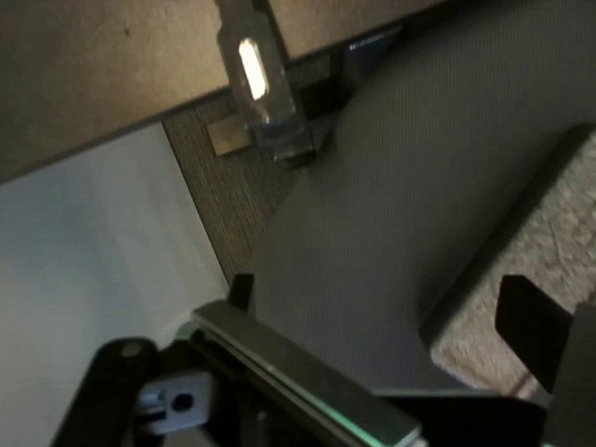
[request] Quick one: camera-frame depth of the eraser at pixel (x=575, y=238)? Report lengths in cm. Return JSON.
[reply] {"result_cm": 21.6}
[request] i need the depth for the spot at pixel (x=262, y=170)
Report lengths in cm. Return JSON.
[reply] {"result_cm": 113.1}
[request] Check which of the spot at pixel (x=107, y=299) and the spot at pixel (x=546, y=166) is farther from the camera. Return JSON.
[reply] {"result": "spot at pixel (x=107, y=299)"}
